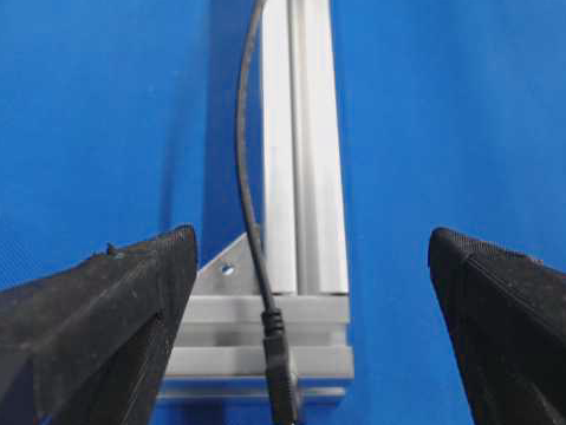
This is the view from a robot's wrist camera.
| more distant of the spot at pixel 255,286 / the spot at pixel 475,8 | the spot at pixel 475,8 |
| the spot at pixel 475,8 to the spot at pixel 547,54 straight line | 43 mm |
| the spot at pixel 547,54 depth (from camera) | 368 mm |
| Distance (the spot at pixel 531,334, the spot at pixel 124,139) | 241 mm |
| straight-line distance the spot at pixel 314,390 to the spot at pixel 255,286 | 40 mm |
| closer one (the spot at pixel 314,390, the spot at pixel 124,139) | the spot at pixel 314,390 |
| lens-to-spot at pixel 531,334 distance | 97 mm |
